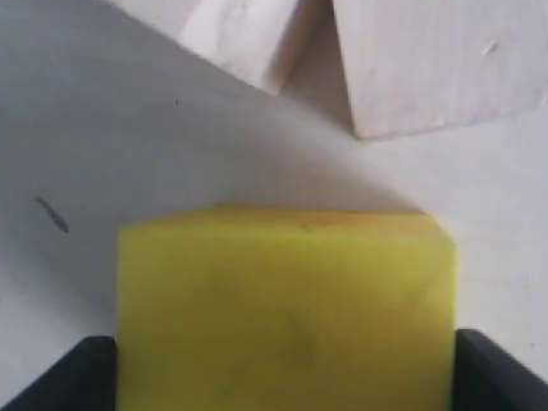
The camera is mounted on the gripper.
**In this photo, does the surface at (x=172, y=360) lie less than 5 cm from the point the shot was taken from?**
No

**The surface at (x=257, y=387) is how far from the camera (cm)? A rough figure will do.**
11 cm

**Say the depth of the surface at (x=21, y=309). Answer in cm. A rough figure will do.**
19 cm

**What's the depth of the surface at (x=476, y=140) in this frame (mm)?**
160 mm

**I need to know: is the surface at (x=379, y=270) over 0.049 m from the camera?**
Yes

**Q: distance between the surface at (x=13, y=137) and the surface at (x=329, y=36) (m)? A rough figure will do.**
0.10 m

